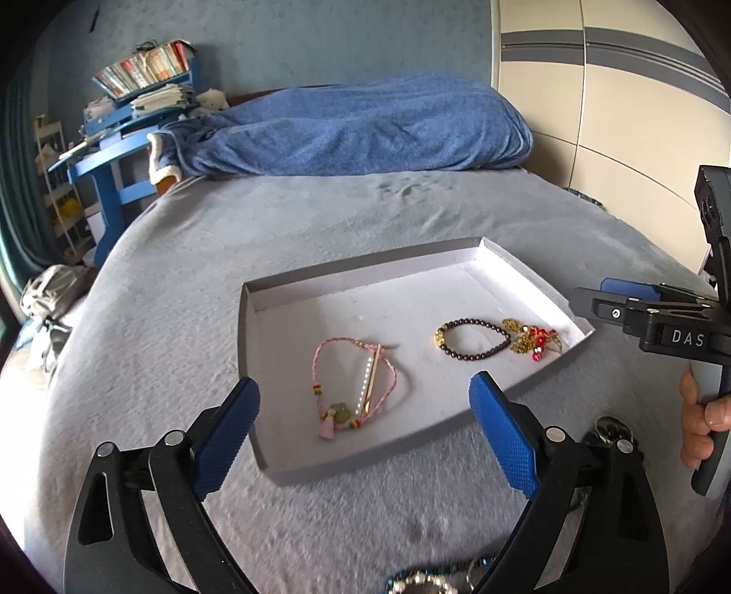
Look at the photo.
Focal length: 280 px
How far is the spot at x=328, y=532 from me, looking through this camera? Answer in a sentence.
The spot at x=328, y=532 lies at roughly 124mm from the camera.
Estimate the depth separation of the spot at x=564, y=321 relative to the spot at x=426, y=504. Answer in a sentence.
Depth-wise, the spot at x=564, y=321 exceeds the spot at x=426, y=504 by 96mm.
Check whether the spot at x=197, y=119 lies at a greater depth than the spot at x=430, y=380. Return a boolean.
True
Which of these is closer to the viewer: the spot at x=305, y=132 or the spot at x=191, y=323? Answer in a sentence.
Measured from the camera, the closer of the spot at x=305, y=132 and the spot at x=191, y=323 is the spot at x=191, y=323.
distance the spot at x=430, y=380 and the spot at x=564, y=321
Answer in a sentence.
The 3D distance between the spot at x=430, y=380 and the spot at x=564, y=321 comes to 159mm.
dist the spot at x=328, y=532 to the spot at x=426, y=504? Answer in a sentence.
The actual distance between the spot at x=328, y=532 and the spot at x=426, y=504 is close to 62mm.
